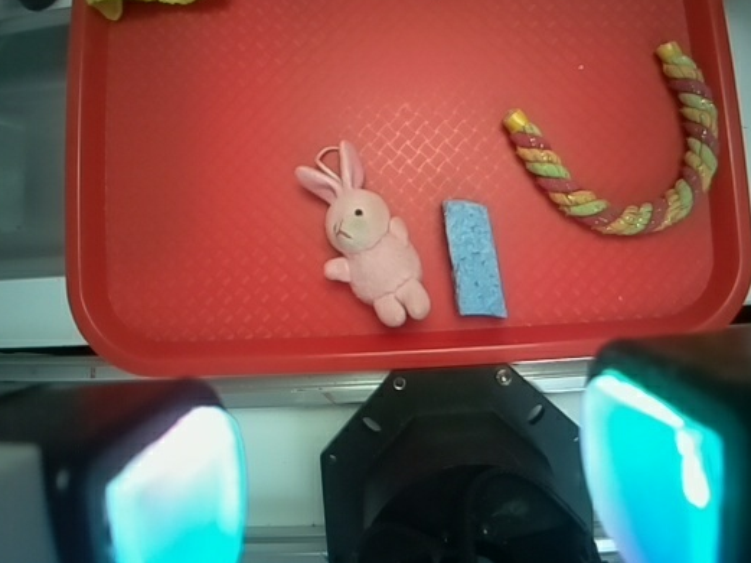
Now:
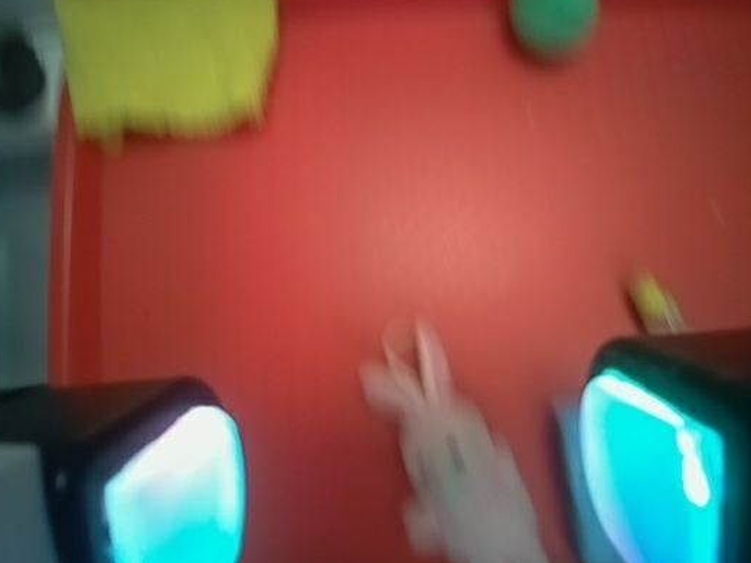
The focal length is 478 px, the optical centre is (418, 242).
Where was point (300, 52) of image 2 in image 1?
out of view
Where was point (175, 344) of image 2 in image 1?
[160, 162]
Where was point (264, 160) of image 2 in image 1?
[229, 26]
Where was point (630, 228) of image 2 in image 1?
[510, 79]
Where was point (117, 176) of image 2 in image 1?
[118, 40]
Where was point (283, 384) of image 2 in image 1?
[240, 191]
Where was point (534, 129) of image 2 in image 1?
[437, 3]
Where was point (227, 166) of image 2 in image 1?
[200, 31]
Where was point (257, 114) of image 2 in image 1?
out of view
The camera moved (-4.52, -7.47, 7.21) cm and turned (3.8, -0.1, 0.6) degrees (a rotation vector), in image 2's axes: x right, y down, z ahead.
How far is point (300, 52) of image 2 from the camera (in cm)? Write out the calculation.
In image 1: out of view, so can't triangulate
Depth: about 23.5 cm
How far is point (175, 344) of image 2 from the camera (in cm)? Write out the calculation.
In image 1: (160, 162)
Lens distortion: small
Without the rotation = (160, 162) rotated by (-3.8, 0.1, -0.6) degrees = (163, 197)
Disparity in y = 197 - 344 = -147 px
Pixels from centre = 197 - 242 = -45 px
Depth = (focal length * move down - pixels from centre * move ahead) / disparity = (478 * (-7.47) - (-45) * 7.21) / (-147) = (-3570.66 - (-324.45)) / (-147) = -3246.21 / (-147) = 22.1 cm
